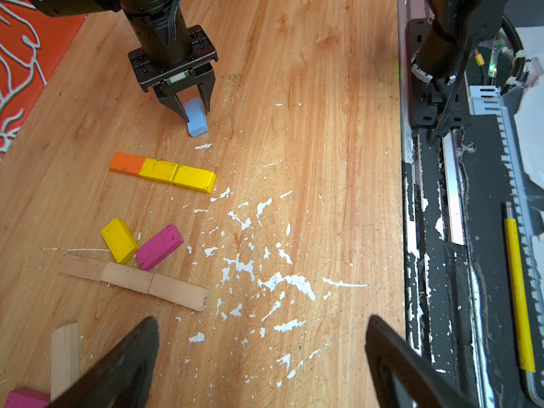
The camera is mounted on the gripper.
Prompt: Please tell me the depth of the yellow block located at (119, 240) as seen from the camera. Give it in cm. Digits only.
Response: 31.6

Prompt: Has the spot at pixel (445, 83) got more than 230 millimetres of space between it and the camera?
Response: Yep

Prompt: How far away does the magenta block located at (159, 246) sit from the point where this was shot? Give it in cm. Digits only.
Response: 30.5

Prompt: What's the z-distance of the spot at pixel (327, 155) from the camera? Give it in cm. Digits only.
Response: 33.5

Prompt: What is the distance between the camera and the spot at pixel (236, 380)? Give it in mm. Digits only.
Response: 258

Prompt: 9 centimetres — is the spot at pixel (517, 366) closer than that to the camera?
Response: Nope

